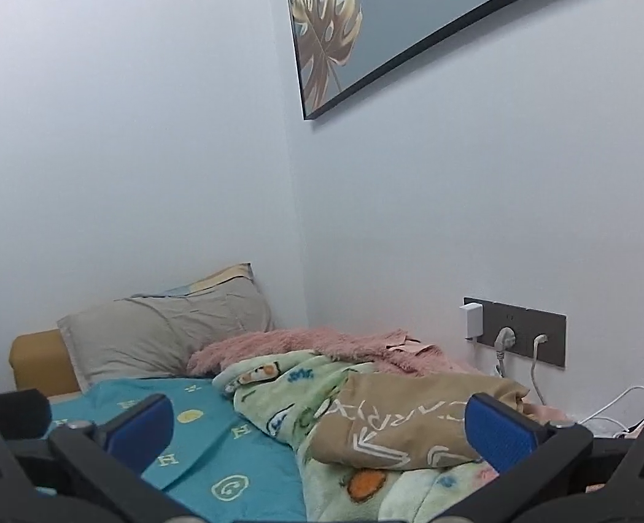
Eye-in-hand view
Prompt: I'd like the distance from the camera to point column 245, row 354. No need to be exact. Say it as you would aloud.
Response: One hundred thirteen centimetres.

Prompt: Which of point column 302, row 262 or point column 354, row 318 is the shorter distance from the camera?
Response: Point column 354, row 318.

Prompt: In terms of distance to the camera, which is greater: point column 264, row 220 or point column 363, row 450?
Response: Point column 264, row 220.

Prompt: So how far away from us is point column 196, row 249 in this picture? No need to be exact. Say it as you would aloud.
Response: One hundred fifty-nine centimetres.

Prompt: Could you estimate how far point column 36, row 169 is from the camera? No need to be exact. Say it as you would aloud.
Response: One hundred thirty-eight centimetres.

Prompt: Length of the straight line joining point column 245, row 354 and point column 196, row 249? No need to be exact. Say it as you would aloud.
Response: Sixty centimetres.

Prompt: Give the 3D distance separating point column 363, row 450 and point column 302, row 262. No need to be exact. Say it as you would aloud.
Response: One hundred twenty-eight centimetres.

Prompt: How far is point column 264, row 220 from point column 36, row 169? No need to be exact. Say it as you would aloud.
Response: Eighty-eight centimetres.

